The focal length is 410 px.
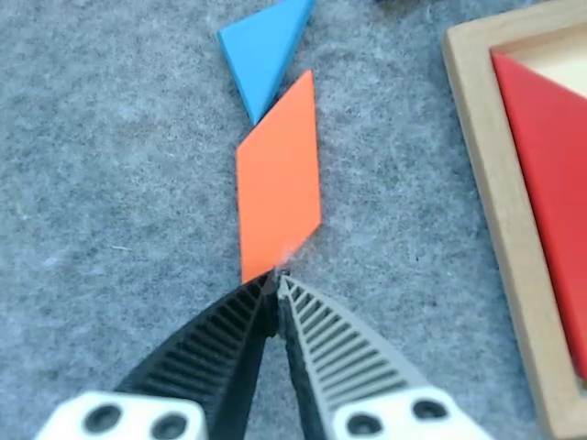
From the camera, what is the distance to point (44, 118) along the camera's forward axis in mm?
143

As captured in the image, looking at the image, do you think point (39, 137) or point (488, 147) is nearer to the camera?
point (488, 147)

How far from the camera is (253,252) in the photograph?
0.410 ft

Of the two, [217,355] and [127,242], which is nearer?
[217,355]

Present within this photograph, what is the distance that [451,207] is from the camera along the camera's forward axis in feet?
0.418

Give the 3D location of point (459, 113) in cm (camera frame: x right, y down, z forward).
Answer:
(4.9, -3.2, 12.3)

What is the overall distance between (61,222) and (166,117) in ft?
0.163

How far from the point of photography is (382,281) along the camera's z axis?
0.128 metres

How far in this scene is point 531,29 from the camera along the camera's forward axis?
0.393 feet

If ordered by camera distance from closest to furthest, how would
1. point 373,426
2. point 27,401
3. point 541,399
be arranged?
point 373,426, point 541,399, point 27,401

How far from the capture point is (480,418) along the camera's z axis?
0.401ft

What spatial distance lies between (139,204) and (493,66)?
0.384ft

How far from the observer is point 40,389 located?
0.137m

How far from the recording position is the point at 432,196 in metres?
0.128

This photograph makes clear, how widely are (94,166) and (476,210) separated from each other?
12.4cm

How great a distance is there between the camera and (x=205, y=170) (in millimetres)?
136

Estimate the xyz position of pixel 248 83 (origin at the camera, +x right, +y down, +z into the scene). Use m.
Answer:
(-0.014, -0.042, 0.128)

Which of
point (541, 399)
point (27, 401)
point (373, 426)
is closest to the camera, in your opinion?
point (373, 426)

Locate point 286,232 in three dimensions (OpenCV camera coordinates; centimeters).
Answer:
(-0.2, 0.4, 12.3)

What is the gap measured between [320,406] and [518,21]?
0.119 metres

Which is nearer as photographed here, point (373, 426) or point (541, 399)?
point (373, 426)

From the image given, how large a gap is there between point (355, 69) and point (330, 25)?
17mm
